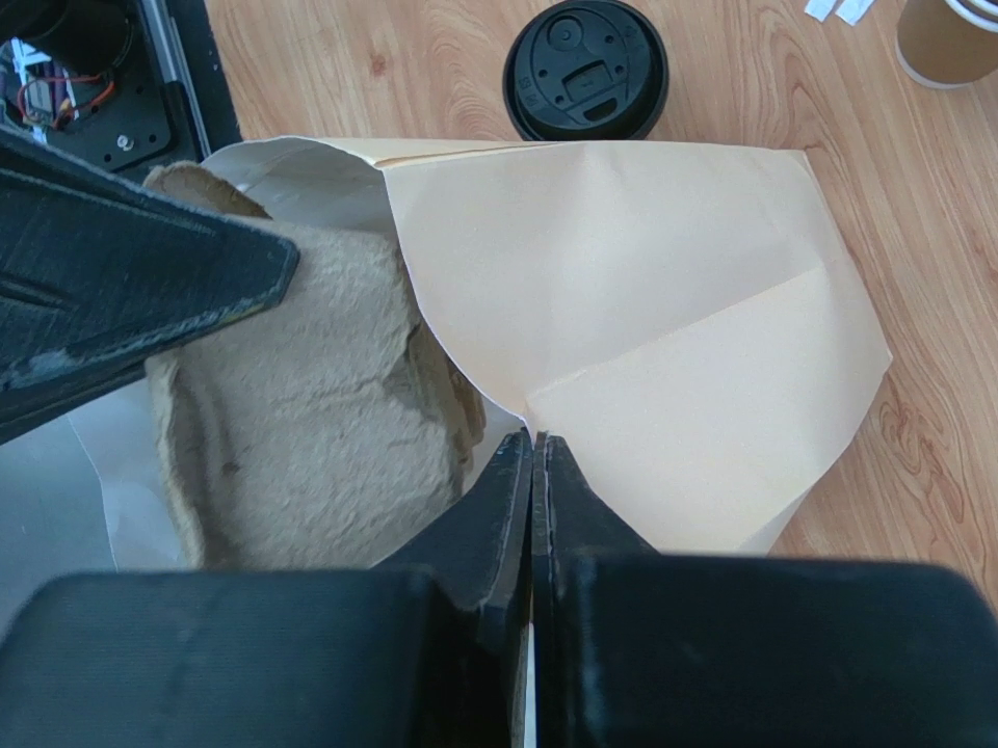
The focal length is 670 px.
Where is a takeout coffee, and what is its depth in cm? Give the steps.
Location: (586, 71)
Endpoints: (504, 70), (667, 70)
Apparent size = 667 − 504 = 163 px
True size ≈ 8.6 cm
Distance = focal length × true size ÷ apparent size = 670 × 8.6 ÷ 163 = 35.3 cm
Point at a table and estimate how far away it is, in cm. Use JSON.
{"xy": [969, 312], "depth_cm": 40.4}
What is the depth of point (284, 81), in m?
0.491
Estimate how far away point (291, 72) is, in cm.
49.0
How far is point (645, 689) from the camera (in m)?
0.030
